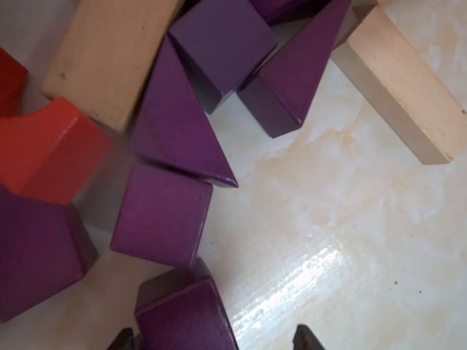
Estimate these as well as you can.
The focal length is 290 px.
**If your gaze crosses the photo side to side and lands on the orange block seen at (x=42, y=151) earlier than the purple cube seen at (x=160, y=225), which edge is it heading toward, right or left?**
right

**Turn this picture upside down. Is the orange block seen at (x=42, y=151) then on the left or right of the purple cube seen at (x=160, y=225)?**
right

